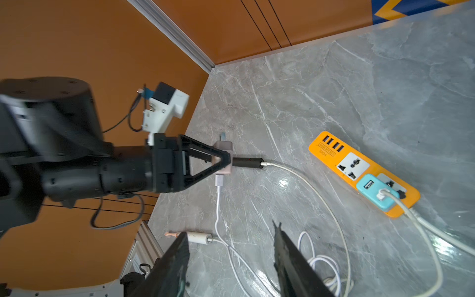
Input: Suppose the image is mirrored so that its left and right trade places. Is the orange power strip then on the left or right side?
Output: left
Input: In the camera's view, would moving the gripper a little to the left bring it sideways nearer to the orange power strip?
Output: no
Input: Turn this picture through a half turn: is the plug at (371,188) then on the right or left of it?
Output: left
